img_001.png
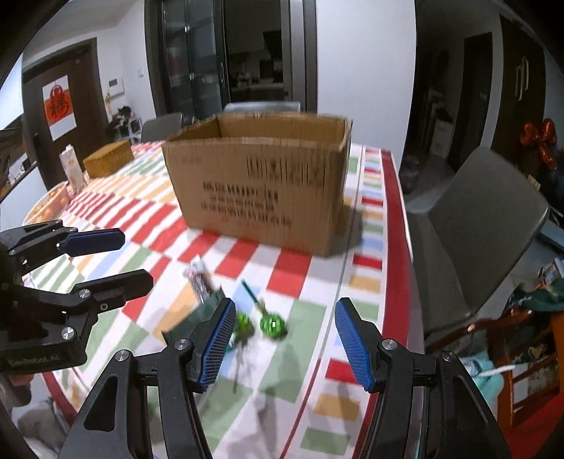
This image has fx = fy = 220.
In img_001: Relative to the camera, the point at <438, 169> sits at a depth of 224.7 cm.
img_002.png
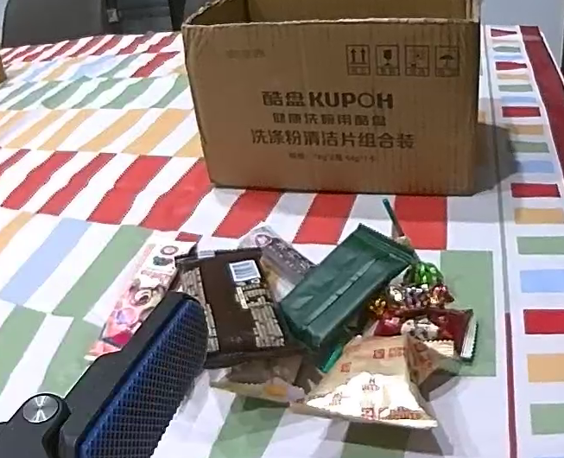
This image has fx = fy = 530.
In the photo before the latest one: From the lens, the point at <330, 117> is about 27.8 cm away.
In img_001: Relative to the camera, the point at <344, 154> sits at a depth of 19.4 cm.
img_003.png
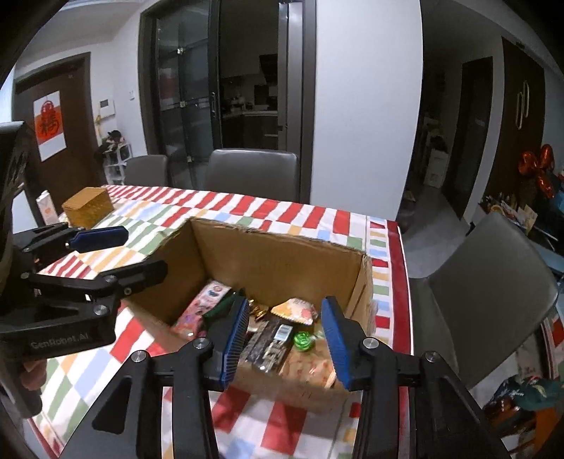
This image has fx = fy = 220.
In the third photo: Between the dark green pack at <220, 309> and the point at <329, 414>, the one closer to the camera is the point at <329, 414>.
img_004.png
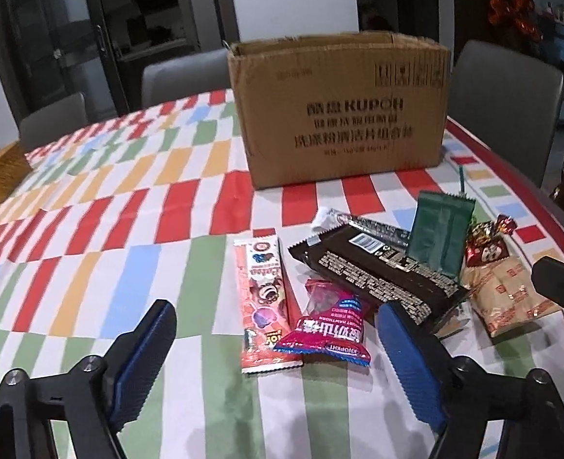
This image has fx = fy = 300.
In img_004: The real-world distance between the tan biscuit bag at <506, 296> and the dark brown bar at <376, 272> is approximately 9.4 cm.
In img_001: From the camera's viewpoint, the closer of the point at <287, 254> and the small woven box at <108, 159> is the point at <287, 254>.
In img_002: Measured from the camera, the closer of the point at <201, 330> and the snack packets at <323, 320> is the point at <201, 330>.
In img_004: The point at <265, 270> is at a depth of 23.6 cm.
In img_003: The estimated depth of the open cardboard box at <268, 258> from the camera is 26.8 cm.
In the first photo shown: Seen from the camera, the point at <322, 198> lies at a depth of 21.6 cm.
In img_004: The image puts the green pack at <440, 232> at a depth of 21.6 cm.
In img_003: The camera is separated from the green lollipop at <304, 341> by 25.6 cm.
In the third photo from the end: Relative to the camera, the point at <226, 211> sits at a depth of 45.8 cm.
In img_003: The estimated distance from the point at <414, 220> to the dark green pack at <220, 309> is 222.5 cm.
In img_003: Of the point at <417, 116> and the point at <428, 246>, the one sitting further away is the point at <428, 246>.
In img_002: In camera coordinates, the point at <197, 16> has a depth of 42.3 cm.
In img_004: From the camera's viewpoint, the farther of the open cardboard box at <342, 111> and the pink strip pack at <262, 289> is the open cardboard box.
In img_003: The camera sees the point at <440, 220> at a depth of 198.7 cm.
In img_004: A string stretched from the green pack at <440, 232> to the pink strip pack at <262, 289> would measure 14.8 cm.
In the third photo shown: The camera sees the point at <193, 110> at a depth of 140.3 cm.
